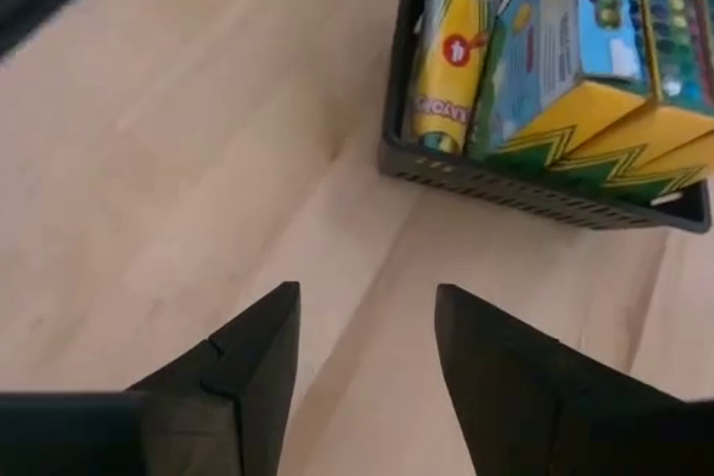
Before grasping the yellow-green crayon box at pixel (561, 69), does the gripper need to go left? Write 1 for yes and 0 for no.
0
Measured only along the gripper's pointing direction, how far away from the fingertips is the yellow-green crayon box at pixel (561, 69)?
76 mm ahead.
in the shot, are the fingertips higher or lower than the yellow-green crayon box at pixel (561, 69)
The fingertips are lower in the shot.
